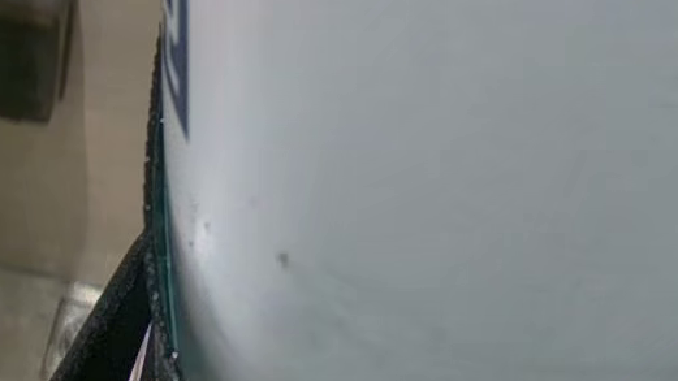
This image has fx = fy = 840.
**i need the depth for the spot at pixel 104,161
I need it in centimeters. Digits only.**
80.2

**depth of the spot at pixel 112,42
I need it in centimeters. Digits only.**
70.4

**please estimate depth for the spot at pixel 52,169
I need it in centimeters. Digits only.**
81.3

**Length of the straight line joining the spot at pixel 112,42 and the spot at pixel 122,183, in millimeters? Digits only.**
170

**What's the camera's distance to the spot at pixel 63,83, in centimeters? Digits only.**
71.6

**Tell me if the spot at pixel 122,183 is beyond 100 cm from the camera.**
no

